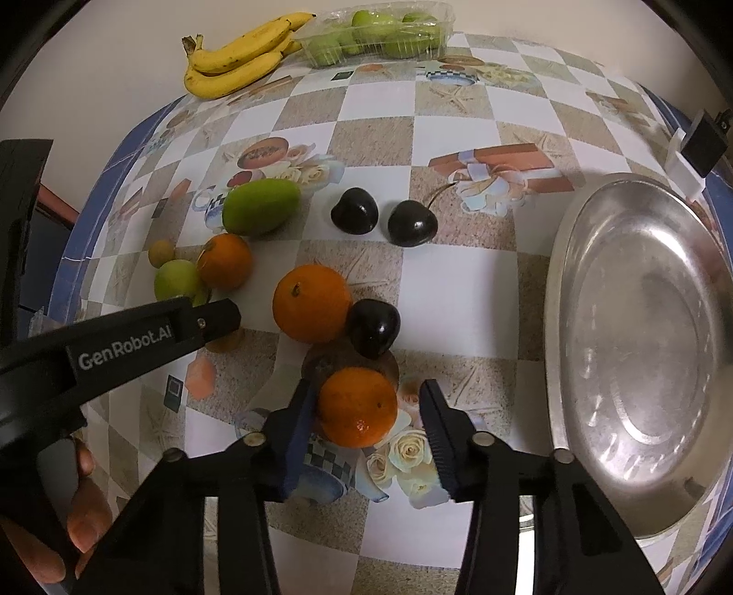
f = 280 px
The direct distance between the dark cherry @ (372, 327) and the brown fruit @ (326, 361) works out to 0.040 m.
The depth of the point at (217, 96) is 0.274 m.
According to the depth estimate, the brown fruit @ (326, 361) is 0.149 m from the camera.
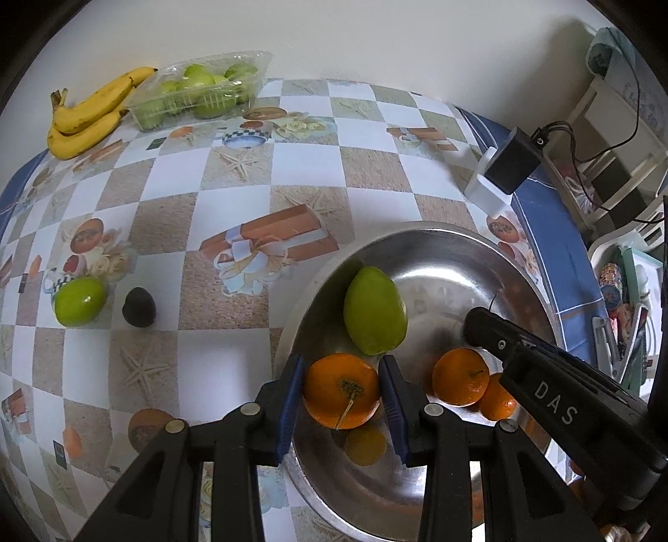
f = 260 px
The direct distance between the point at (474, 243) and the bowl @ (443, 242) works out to 0.029 m.
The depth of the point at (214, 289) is 0.164 m.
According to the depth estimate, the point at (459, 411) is 0.161 m from the camera.
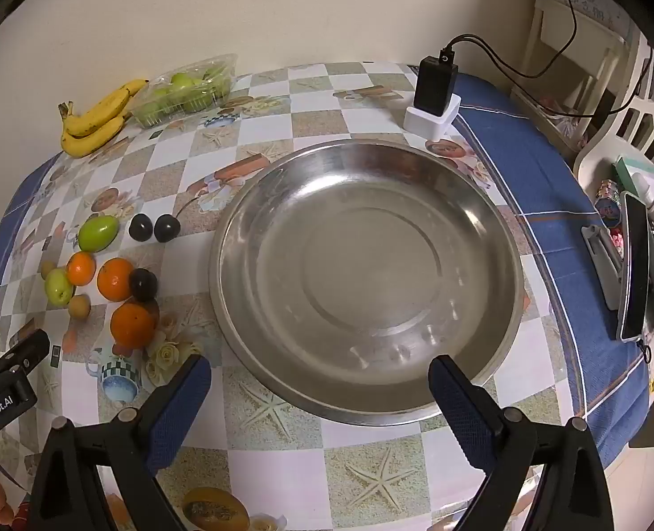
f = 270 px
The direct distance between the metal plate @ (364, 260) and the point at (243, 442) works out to 0.163 m.
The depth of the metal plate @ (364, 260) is 0.214 m.
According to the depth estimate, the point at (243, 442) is 0.150 m from the camera.
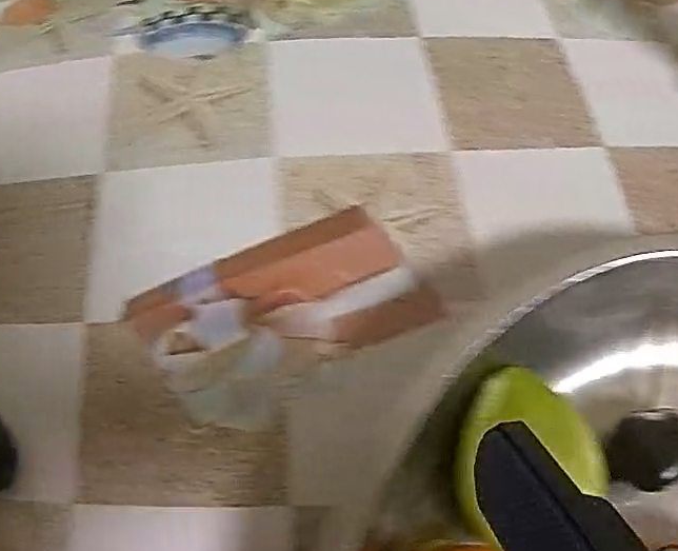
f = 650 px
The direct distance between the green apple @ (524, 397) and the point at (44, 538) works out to 0.145 m.
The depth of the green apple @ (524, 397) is 0.166 m.
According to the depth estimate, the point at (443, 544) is 0.172 m from the camera.
